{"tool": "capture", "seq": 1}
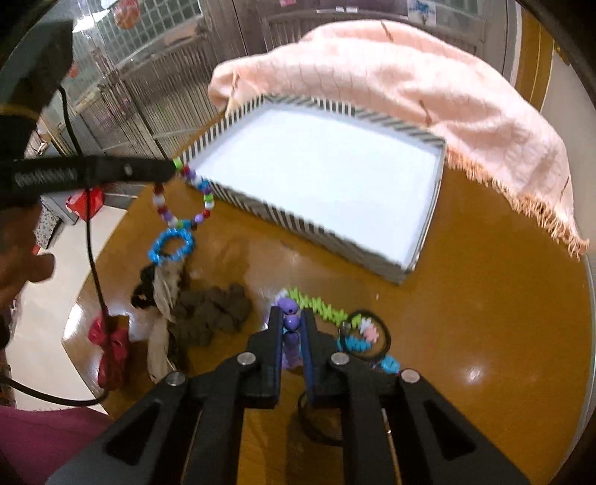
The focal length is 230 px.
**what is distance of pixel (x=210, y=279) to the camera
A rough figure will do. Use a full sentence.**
Relative to the camera, pixel (x=210, y=279) sits at a depth of 23 cm.

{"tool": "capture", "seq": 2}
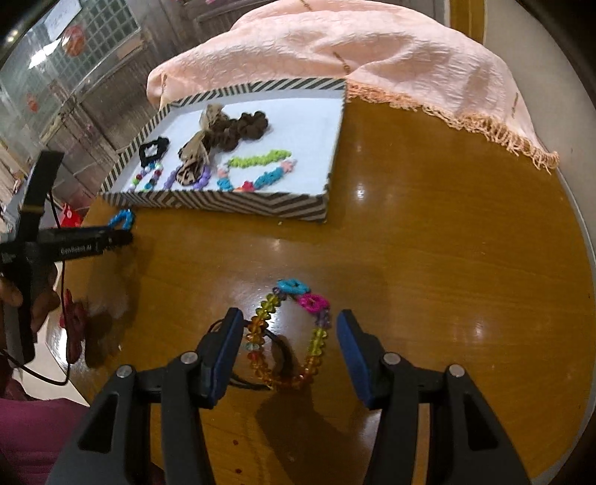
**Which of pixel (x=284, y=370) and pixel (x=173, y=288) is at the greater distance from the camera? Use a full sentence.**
Between pixel (x=284, y=370) and pixel (x=173, y=288), the more distant from the lens is pixel (x=173, y=288).

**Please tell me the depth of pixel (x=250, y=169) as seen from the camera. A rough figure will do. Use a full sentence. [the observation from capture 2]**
The range from the camera to pixel (x=250, y=169) is 23 cm.

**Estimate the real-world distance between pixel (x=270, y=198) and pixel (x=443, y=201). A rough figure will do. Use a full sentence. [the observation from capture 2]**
Taking depth into account, pixel (x=270, y=198) and pixel (x=443, y=201) are 16 cm apart.

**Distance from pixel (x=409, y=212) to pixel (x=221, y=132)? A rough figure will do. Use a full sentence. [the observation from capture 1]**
The distance from pixel (x=221, y=132) to pixel (x=409, y=212) is 31 cm.

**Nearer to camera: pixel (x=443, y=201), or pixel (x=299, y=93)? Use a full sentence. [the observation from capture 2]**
When pixel (x=443, y=201) and pixel (x=299, y=93) are compared by distance to the camera, the closer is pixel (x=443, y=201).

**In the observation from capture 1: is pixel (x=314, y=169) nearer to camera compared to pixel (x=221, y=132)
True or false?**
True.

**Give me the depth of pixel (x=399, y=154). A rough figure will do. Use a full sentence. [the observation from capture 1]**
In camera coordinates, pixel (x=399, y=154) has a depth of 27 cm.

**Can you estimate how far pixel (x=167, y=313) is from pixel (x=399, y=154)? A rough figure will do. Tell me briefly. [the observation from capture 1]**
Straight-line distance, pixel (x=399, y=154) to pixel (x=167, y=313): 34 cm.

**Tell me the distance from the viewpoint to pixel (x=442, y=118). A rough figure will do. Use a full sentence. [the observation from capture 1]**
Looking through the camera, pixel (x=442, y=118) is about 27 cm away.

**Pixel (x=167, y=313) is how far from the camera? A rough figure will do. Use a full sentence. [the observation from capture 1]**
Pixel (x=167, y=313) sits 19 cm from the camera.

